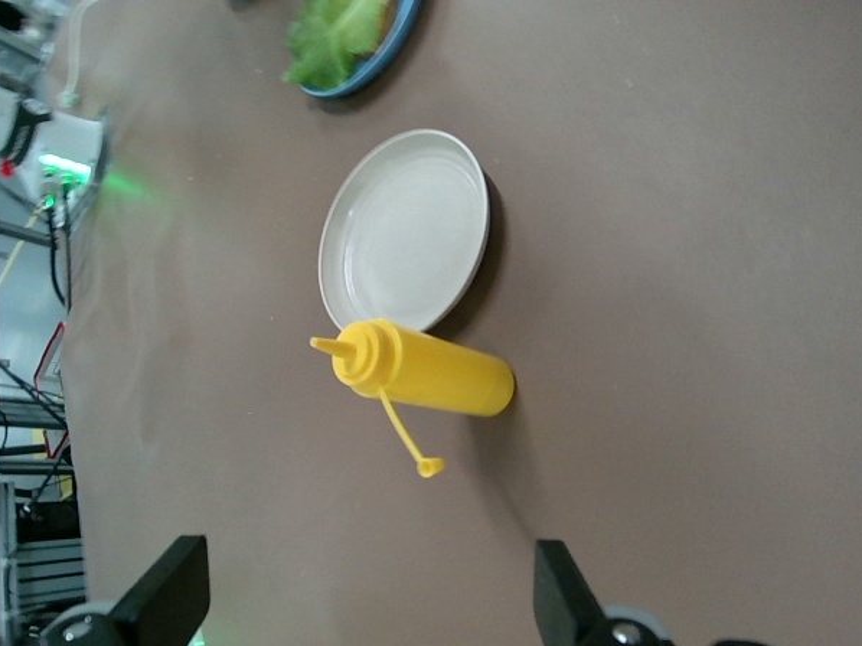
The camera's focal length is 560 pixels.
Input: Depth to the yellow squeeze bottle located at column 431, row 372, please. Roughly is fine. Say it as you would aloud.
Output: thirty-four centimetres
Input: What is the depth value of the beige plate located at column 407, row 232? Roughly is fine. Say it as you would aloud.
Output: fifty-one centimetres
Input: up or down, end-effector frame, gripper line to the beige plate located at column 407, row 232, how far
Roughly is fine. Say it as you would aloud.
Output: up: twelve centimetres
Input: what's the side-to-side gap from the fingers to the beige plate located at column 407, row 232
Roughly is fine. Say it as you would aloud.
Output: right: one centimetre
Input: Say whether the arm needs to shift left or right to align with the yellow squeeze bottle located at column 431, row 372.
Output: right
